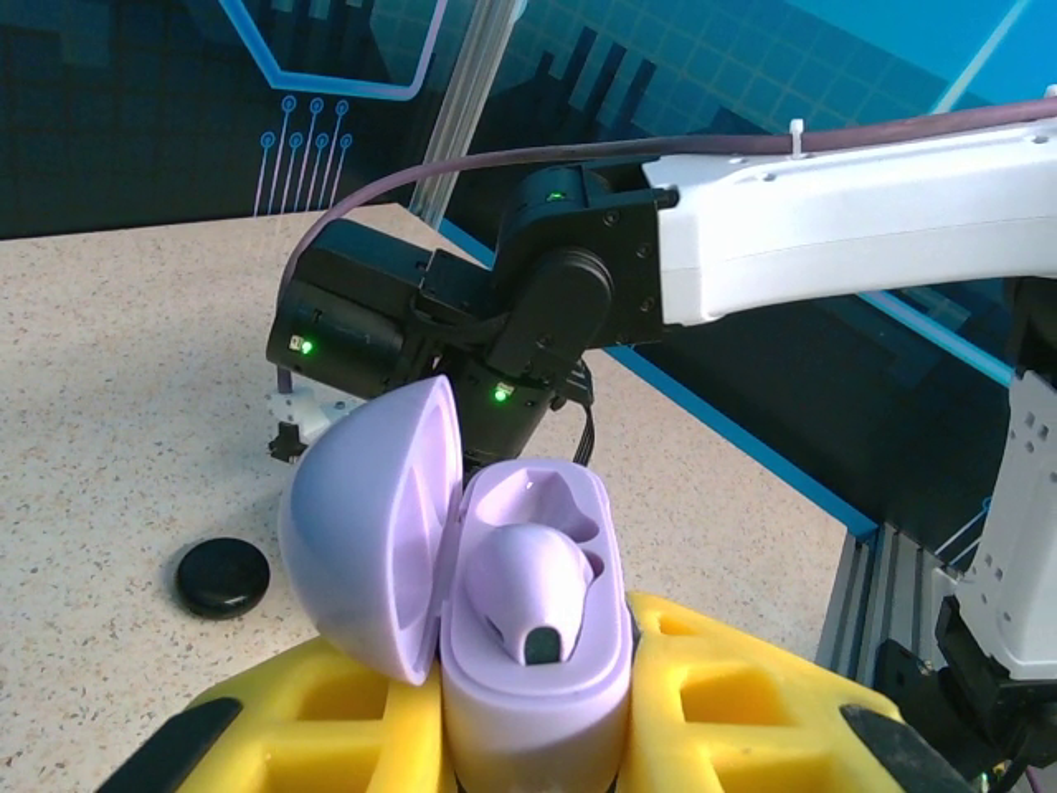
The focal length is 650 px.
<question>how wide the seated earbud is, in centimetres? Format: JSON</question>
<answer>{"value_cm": 1.3}</answer>
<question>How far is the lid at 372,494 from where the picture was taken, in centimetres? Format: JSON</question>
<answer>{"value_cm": 6.5}</answer>
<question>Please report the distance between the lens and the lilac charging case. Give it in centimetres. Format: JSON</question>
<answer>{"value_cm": 6.2}</answer>
